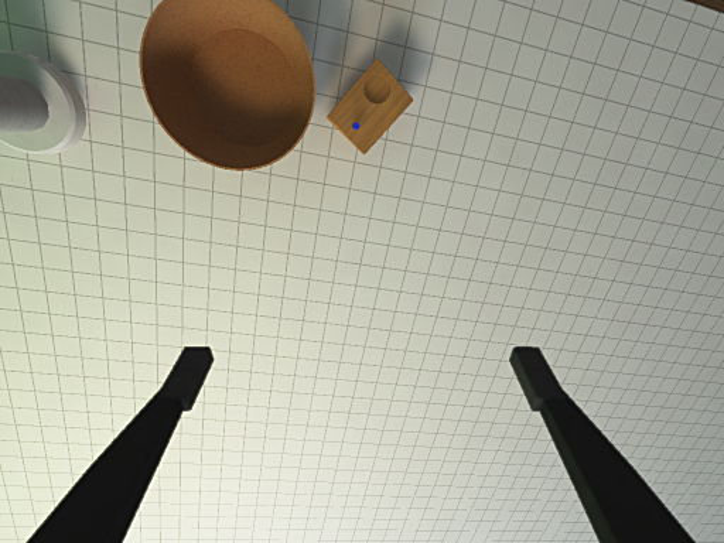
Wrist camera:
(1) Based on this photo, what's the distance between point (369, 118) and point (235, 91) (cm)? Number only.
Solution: 14.3
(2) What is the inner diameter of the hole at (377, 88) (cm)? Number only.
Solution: 2.6
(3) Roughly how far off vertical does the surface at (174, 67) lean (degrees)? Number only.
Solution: 24
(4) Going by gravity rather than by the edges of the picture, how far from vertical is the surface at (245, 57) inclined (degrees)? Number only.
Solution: 90
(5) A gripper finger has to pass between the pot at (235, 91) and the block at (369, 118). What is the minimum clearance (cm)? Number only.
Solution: 1.5
